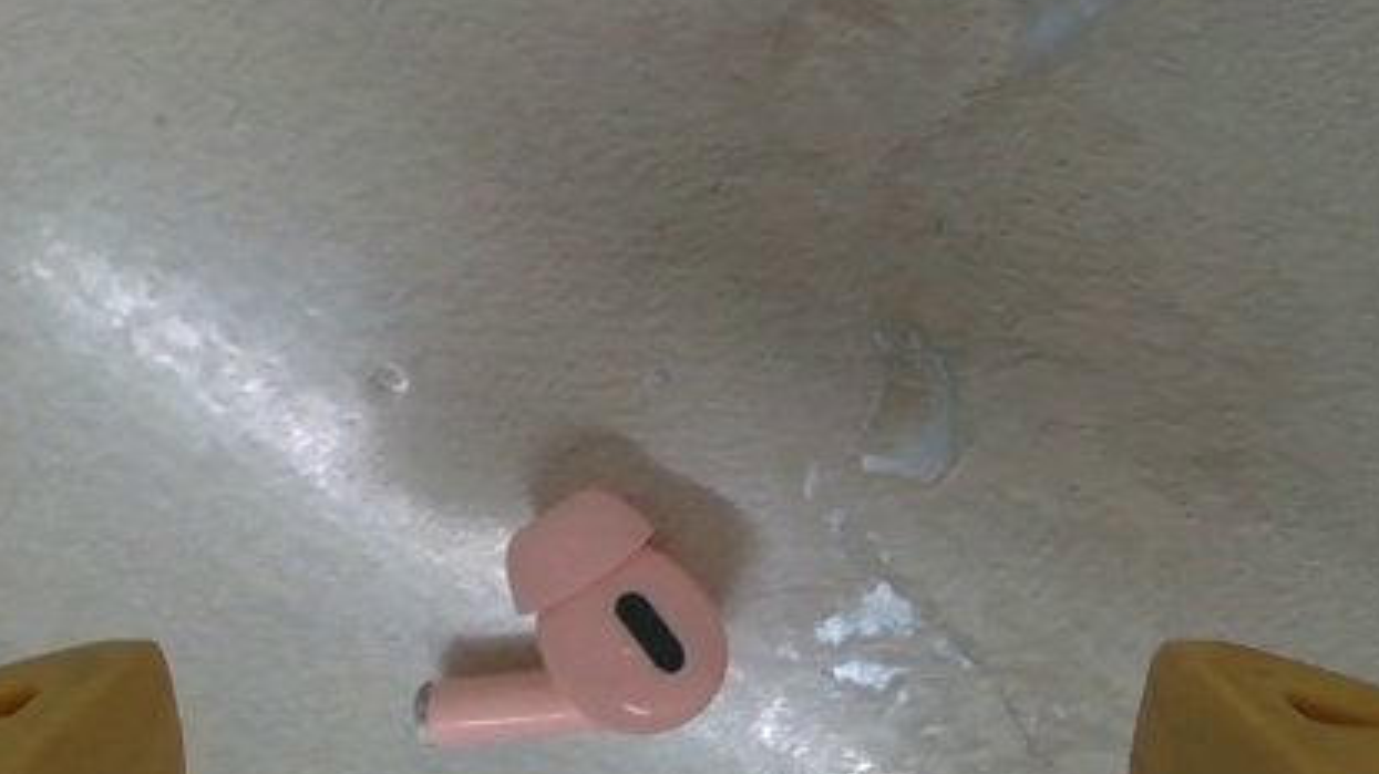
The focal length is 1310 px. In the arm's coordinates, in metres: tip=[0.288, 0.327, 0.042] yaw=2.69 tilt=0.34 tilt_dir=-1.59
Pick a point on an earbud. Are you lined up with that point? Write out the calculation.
Earbud: at (629, 636)
Going straight down, the gripper lands at: (695, 571)
Gap right in the picture ≈ -0.005 m
Gap up in the picture ≈ -0.005 m
Picture right, in the arm's axes = (cos(yaw), sin(yaw)) = (cos(2.69), sin(2.69)) = (-0.900, 0.436)
Picture up, in the arm's axes = (-sin(yaw), cos(yaw)) = (-0.436, -0.900)
Move = gap right * picture right + gap up * picture up = -0.005 * (-0.900, 0.436) + (-0.005) * (-0.436, -0.900) = (0.007, 0.002) m
New position = tip + move = (0.288, 0.327) + (0.007, 0.002) = (0.295, 0.329) m
Distance to move = sqrt(0.007^2 + 0.002^2) = 0.007 m
Lined up (within 0.02 m)? 0.007 < 0.02, so yes
